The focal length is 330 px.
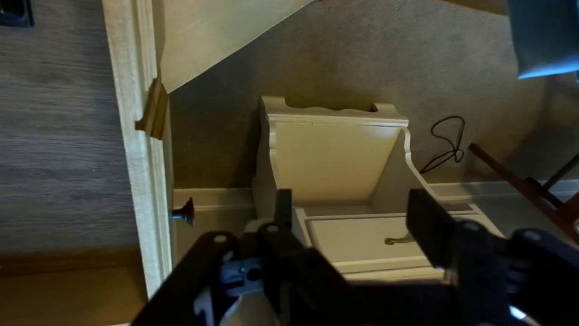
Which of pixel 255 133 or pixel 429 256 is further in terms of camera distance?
pixel 255 133

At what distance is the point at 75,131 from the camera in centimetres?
27.8

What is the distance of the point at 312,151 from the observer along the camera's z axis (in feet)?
3.304

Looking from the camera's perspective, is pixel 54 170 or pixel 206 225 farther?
pixel 206 225

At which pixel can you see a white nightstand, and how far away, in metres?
(335, 154), 1.039 metres

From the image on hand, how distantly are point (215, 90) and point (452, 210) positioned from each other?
69.0cm

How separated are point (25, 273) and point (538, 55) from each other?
1.641ft

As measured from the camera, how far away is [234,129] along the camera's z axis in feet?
3.388

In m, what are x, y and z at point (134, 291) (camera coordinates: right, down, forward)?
(-0.177, 0.142, 0.374)

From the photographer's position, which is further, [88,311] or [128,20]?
[88,311]

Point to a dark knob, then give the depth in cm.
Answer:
(184, 213), 32.1 cm

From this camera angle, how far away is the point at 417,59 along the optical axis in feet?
3.471

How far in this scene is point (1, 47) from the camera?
0.229m

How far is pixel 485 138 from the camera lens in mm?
1373

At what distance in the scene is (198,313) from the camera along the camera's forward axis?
86mm

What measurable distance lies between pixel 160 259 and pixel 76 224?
0.119 metres

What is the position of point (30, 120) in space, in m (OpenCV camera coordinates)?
(-0.207, -0.035, 0.264)

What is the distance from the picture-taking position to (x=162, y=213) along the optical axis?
26.7 centimetres

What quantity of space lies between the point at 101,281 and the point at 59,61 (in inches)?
9.79
